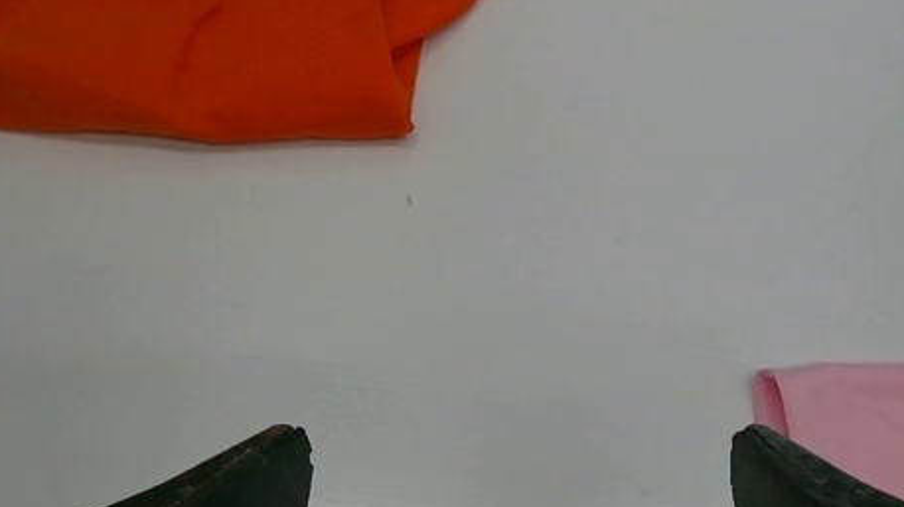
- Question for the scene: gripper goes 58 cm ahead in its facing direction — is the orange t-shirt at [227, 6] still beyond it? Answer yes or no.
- no
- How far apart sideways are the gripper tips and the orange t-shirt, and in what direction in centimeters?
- For the orange t-shirt: 16.7 cm left.
